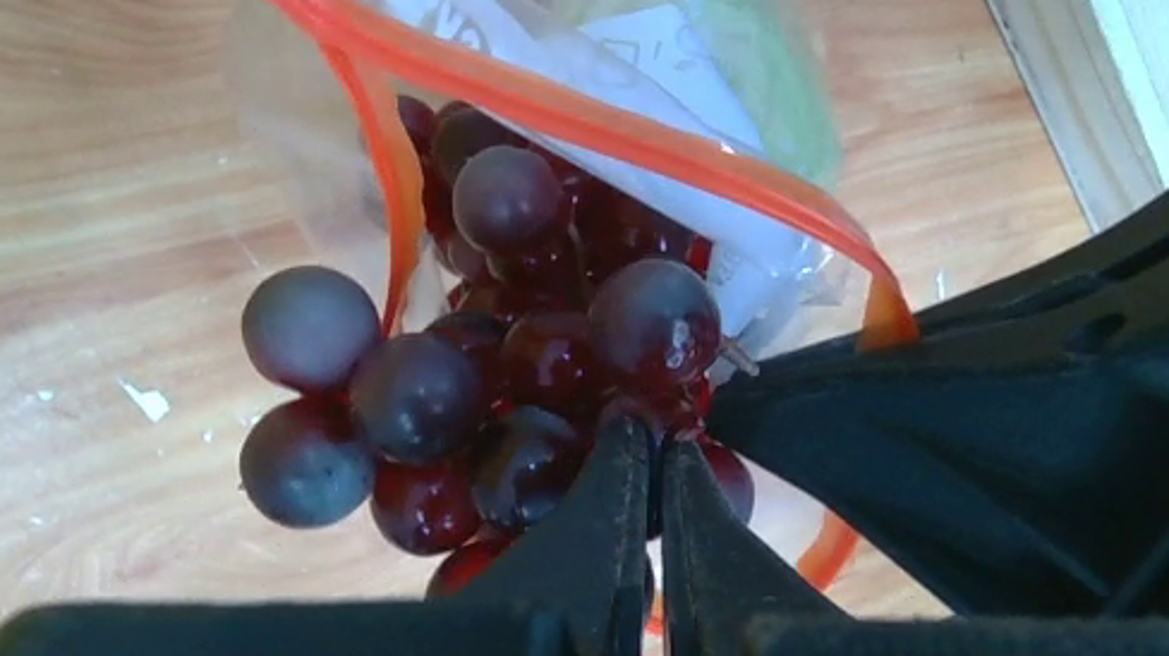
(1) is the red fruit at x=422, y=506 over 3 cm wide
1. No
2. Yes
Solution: 1.
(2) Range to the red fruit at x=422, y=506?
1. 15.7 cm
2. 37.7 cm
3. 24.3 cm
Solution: 1.
